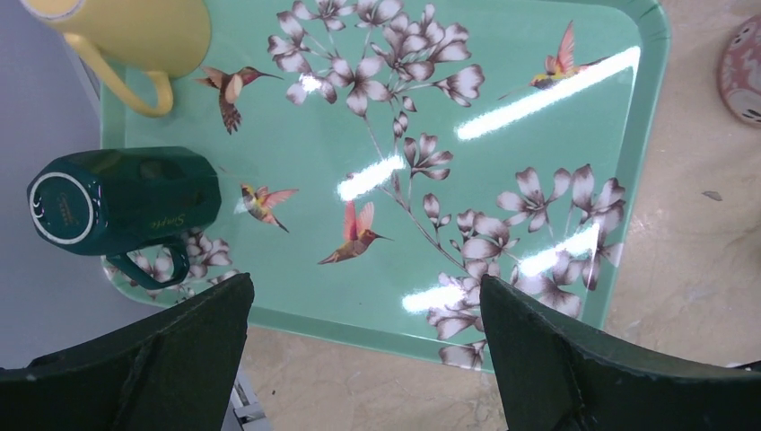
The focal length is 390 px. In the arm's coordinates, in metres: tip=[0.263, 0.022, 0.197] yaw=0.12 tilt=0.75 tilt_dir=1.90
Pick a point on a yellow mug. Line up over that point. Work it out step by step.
Yellow mug: at (135, 30)
Going straight down, the gripper lands at: (413, 224)
Error right in the image ≈ -0.186 m
Error up in the image ≈ 0.137 m
Image right, in the arm's axes = (cos(yaw), sin(yaw)) = (cos(0.12), sin(0.12)) = (0.993, 0.120)
Image up, in the arm's axes = (-sin(yaw), cos(yaw)) = (-0.120, 0.993)
Move = error right * image right + error up * image up = -0.186 * (0.993, 0.120) + 0.137 * (-0.120, 0.993) = (-0.201, 0.114) m
Target = tip + move = (0.263, 0.022) + (-0.201, 0.114) = (0.062, 0.136) m
Length of the move = sqrt((-0.201)^2 + 0.114^2) = 0.231 m
Lined up before moving (within 0.02 m)? 0.231 >= 0.02, so no
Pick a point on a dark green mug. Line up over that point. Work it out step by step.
Dark green mug: at (126, 202)
Going straight down, the gripper lands at: (413, 224)
Error right in the image ≈ -0.182 m
Error up in the image ≈ 0.021 m
Image right, in the arm's axes = (cos(yaw), sin(yaw)) = (cos(0.12), sin(0.12)) = (0.993, 0.120)
Image up, in the arm's axes = (-sin(yaw), cos(yaw)) = (-0.120, 0.993)
Move = error right * image right + error up * image up = -0.182 * (0.993, 0.120) + 0.021 * (-0.120, 0.993) = (-0.183, -0.001) m
Target = tip + move = (0.263, 0.022) + (-0.183, -0.001) = (0.080, 0.021) m
Length of the move = sqrt((-0.183)^2 + (-0.001)^2) = 0.183 m
Lined up before moving (within 0.02 m)? 0.183 >= 0.02, so no
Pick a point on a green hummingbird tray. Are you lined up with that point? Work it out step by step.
Green hummingbird tray: at (628, 135)
Going straight down, the gripper lands at: (413, 224)
Error right in the image ≈ 0.162 m
Error up in the image ≈ 0.073 m
Image right, in the arm's axes = (cos(yaw), sin(yaw)) = (cos(0.12), sin(0.12)) = (0.993, 0.120)
Image up, in the arm's axes = (-sin(yaw), cos(yaw)) = (-0.120, 0.993)
Move = error right * image right + error up * image up = 0.162 * (0.993, 0.120) + 0.073 * (-0.120, 0.993) = (0.152, 0.092) m
Target = tip + move = (0.263, 0.022) + (0.152, 0.092) = (0.415, 0.114) m
Length of the move = sqrt(0.152^2 + 0.092^2) = 0.178 m
Lined up (within 0.02 m)? 0.178 >= 0.02, so no
